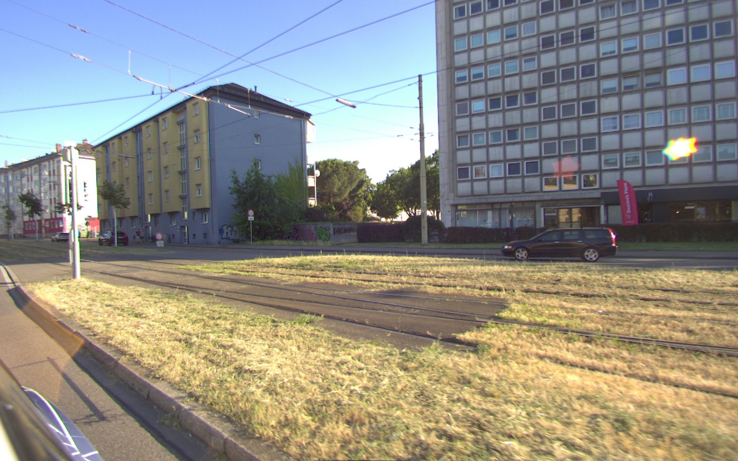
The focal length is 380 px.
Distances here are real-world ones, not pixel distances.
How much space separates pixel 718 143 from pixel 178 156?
5030 centimetres

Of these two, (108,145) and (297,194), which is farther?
(108,145)

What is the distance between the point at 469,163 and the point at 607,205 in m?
11.6

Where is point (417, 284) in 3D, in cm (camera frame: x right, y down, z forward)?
(136, 133, 956)

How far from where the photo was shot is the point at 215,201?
39.2 meters

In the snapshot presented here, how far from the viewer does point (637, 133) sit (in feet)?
98.2

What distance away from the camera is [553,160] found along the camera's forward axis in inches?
1277

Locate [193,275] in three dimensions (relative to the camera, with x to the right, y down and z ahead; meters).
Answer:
(-5.56, 1.46, 12.56)

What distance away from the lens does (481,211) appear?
119ft

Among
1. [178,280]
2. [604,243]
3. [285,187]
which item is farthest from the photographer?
[285,187]

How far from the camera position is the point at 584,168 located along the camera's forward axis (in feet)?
103

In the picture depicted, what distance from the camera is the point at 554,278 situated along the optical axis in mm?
9877

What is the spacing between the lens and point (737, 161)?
27421mm

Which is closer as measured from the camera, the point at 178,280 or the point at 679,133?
the point at 178,280

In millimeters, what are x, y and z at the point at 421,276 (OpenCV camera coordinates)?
(1682, 1335, 11196)

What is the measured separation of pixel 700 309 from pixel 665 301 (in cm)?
53

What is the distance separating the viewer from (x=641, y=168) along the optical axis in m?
29.8

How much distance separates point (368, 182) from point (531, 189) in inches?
1474

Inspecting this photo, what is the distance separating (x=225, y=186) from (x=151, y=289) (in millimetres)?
32765

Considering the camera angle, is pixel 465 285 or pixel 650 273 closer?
pixel 465 285

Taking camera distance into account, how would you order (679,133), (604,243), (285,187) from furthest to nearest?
(285,187), (679,133), (604,243)

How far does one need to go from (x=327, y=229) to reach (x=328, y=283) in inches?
1108

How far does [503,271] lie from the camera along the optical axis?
1119 cm
